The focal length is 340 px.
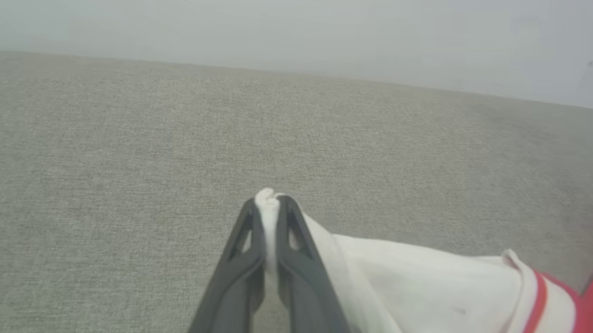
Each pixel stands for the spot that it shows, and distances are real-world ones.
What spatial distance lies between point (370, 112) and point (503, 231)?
17.0 centimetres

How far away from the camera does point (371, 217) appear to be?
240 mm

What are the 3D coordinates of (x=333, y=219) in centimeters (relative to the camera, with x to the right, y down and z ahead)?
(2.5, 3.6, 23.2)

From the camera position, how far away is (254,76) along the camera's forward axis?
15.23 inches

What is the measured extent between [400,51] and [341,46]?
4.23 inches

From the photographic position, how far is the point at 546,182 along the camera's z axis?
31.0 cm

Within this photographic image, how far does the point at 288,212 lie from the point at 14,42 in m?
0.612

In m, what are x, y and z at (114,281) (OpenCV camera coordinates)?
(-0.097, 0.061, 0.173)

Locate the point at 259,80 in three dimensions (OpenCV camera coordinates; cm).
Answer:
(-4.2, -9.6, 38.0)

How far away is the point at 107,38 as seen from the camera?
0.509 meters

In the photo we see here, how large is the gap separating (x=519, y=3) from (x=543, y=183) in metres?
0.413

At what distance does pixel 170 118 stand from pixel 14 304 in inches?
6.90

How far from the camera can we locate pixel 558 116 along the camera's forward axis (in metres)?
0.438

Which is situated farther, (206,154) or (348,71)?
(348,71)

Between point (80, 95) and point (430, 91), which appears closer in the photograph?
point (80, 95)

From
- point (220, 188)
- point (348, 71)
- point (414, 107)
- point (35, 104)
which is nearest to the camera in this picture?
point (220, 188)

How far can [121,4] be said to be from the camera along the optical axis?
48.1 centimetres

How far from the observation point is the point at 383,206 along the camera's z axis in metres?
0.250

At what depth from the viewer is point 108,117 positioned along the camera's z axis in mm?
277

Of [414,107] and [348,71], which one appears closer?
[414,107]

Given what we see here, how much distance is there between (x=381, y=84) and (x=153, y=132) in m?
0.276

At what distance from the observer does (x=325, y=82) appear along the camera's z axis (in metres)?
0.406

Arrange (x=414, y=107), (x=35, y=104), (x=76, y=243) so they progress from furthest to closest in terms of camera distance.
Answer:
(x=414, y=107) > (x=35, y=104) > (x=76, y=243)
